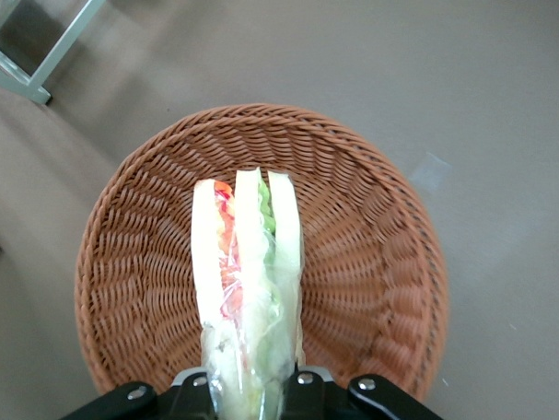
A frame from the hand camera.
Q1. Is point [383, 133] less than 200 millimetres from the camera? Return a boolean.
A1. False

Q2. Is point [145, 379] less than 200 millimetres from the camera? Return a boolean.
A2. False

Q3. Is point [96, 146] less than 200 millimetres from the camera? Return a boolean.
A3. False

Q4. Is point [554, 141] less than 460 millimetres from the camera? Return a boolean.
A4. True

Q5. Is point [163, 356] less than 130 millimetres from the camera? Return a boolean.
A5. False

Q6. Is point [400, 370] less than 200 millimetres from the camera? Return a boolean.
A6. False

